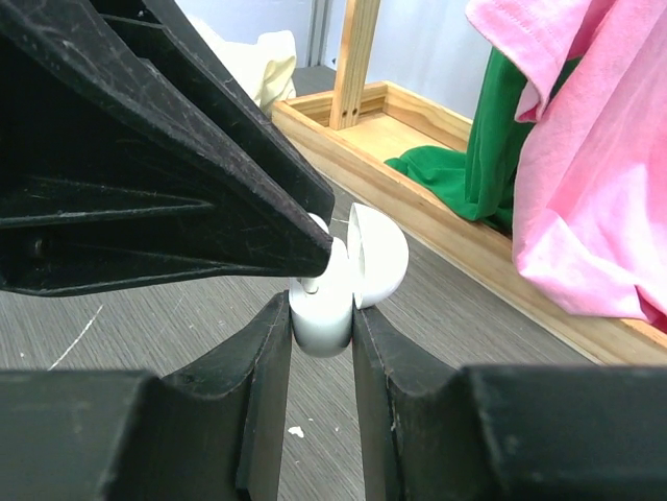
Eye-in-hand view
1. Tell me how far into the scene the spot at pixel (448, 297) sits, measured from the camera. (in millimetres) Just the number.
385
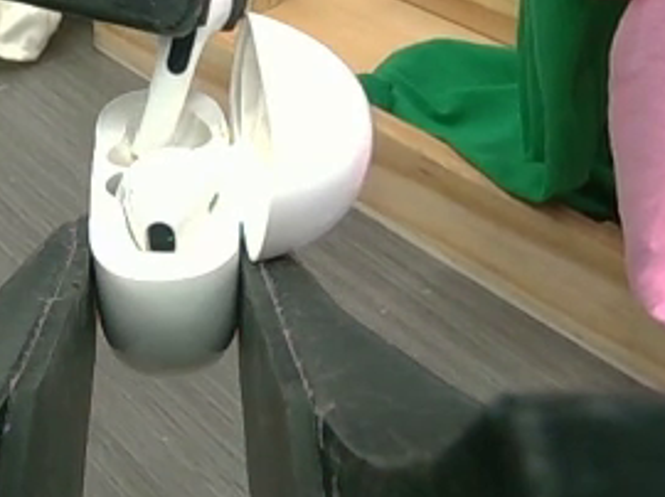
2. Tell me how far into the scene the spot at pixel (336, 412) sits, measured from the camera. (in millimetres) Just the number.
80
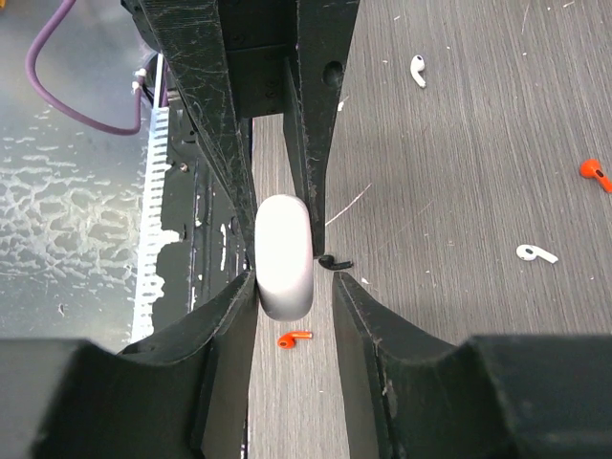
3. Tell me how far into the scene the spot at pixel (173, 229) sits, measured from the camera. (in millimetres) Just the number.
412
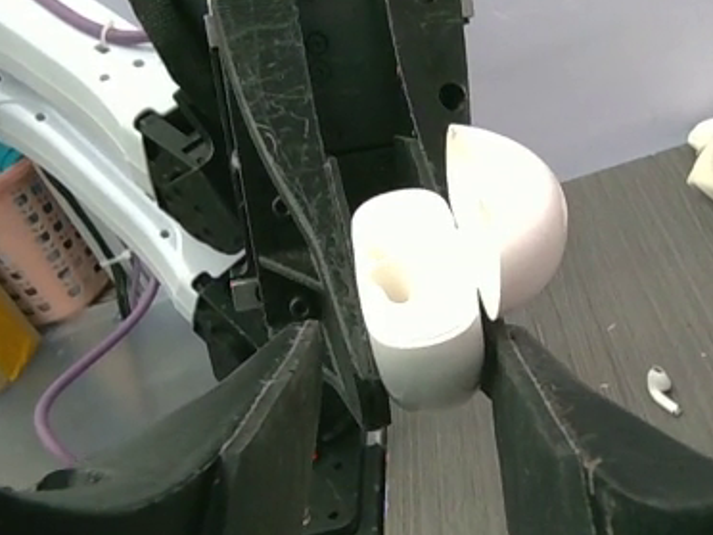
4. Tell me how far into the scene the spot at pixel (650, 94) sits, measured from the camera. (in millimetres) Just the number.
705
